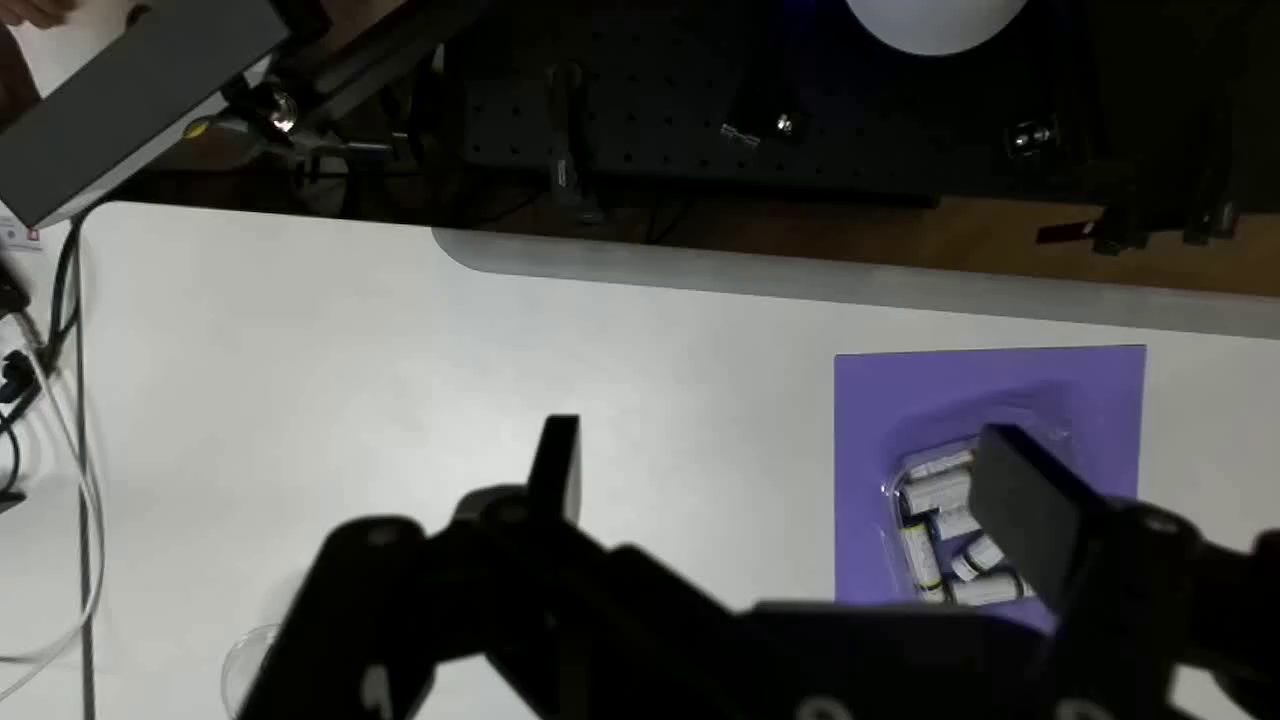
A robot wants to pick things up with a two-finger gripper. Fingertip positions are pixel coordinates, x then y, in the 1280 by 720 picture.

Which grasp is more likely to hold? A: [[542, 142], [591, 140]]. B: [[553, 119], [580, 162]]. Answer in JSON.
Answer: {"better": "A", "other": "too_narrow"}

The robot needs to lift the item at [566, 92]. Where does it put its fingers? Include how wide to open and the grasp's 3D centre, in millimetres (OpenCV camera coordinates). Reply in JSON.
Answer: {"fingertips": [[542, 138], [593, 136]], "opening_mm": 43, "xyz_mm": [-62, -187, 606]}

